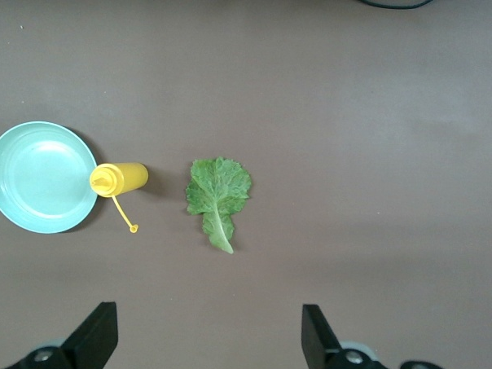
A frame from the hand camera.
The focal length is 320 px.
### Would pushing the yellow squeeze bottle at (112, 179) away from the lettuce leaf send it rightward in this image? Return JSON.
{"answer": "no"}

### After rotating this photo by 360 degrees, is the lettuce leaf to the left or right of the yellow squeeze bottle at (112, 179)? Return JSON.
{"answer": "right"}

